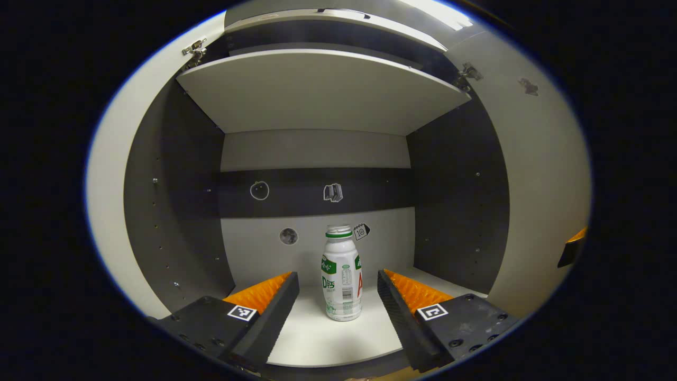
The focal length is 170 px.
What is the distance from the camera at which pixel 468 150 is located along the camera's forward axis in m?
0.246

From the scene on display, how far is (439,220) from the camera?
341 millimetres

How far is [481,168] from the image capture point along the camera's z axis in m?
0.220

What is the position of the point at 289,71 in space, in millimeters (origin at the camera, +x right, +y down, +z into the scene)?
(-68, -195, 174)

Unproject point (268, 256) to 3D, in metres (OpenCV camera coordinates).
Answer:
(-0.157, 0.163, 0.338)

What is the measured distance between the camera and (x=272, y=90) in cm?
21.4

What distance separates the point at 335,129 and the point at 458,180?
317 mm

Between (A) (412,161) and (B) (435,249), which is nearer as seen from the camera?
(B) (435,249)

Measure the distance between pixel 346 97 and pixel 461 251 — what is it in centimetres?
41.3

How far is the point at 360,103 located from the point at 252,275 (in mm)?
490

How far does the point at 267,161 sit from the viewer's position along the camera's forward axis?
0.355m

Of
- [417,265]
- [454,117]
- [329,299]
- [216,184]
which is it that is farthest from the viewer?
[417,265]

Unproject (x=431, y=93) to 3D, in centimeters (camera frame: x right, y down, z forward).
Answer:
(17.1, -20.6, 22.1)

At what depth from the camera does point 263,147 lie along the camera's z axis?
0.356 metres

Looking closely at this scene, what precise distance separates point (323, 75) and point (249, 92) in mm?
125

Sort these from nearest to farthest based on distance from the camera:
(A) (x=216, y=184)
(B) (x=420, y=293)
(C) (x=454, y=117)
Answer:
(B) (x=420, y=293)
(C) (x=454, y=117)
(A) (x=216, y=184)

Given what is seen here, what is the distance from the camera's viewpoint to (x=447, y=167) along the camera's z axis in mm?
312

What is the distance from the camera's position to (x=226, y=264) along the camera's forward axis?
0.986 ft

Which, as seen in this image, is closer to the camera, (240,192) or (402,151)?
(240,192)

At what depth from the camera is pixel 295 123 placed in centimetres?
34.8

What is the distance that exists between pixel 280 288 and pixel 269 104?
320 millimetres

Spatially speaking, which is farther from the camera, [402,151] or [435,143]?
[402,151]

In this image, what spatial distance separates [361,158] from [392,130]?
13.0 cm
